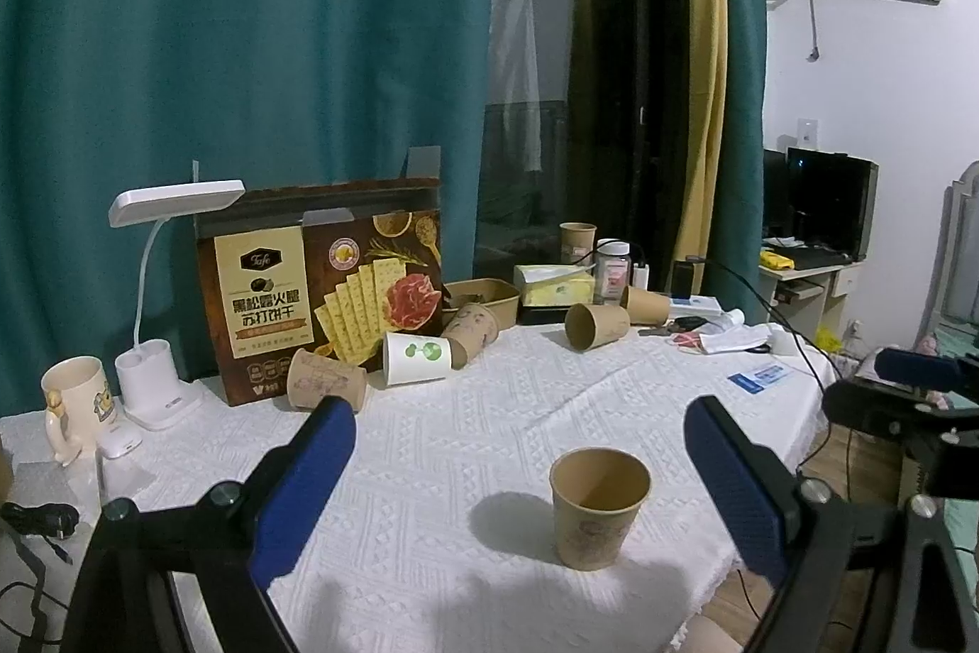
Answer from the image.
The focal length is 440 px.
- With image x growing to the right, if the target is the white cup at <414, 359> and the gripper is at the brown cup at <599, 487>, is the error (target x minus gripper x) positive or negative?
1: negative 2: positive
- 1
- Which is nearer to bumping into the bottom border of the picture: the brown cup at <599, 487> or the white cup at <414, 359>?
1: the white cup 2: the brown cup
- 2
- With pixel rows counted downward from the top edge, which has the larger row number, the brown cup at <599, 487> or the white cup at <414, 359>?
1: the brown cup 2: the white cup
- 1
